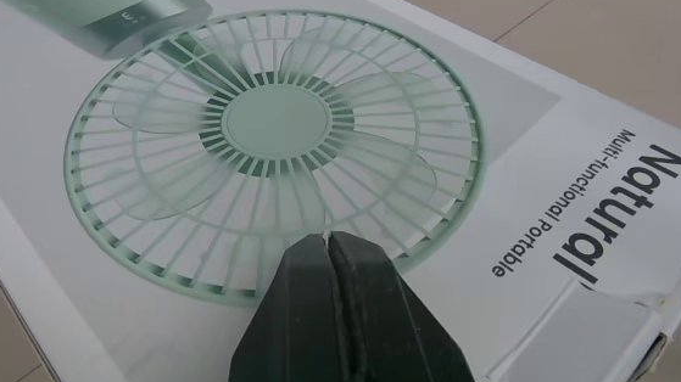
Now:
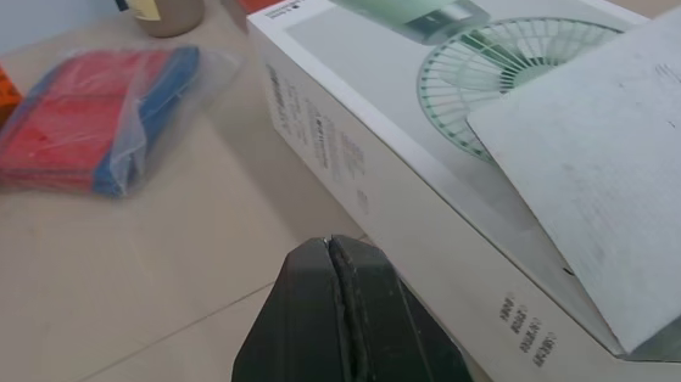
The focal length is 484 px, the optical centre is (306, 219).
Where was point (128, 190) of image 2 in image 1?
out of view
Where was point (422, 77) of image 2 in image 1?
[82, 115]
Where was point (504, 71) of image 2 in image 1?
[214, 97]
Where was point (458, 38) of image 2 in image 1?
[158, 46]
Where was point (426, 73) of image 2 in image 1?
[91, 108]
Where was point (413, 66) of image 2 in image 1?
[78, 96]
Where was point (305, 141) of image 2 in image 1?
out of view
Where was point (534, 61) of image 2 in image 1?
[260, 78]
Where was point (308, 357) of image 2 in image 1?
on the gripper
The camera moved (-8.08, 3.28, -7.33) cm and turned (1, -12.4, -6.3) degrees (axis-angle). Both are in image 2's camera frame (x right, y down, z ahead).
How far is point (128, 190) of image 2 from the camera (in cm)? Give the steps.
In image 1: out of view, so can't triangulate
Depth ≈ 31.3 cm
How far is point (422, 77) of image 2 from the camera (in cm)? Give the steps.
In image 1: (82, 115)
Lens distortion: small
Corrected for the turn = (82, 115) rotated by (-1, 12.4, 6.3) degrees = (211, 114)
Disparity in x = 211 - 422 = -211 px
Pixels from centre = 211 - 306 = -95 px
Depth = (focal length * move right - pixels from centre * move ahead) / disparity = (484 * (-8.08) - (-95) * (-7.33)) / (-211) = (-3910.72 - 696.35) / (-211) = -4607.07 / (-211) = 21.8 cm
